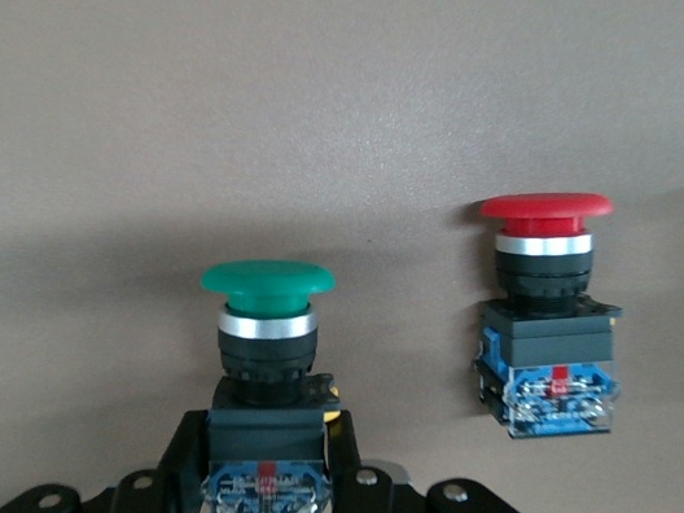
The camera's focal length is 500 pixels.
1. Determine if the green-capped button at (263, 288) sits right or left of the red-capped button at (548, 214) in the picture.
left
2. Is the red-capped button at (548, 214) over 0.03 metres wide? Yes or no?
no
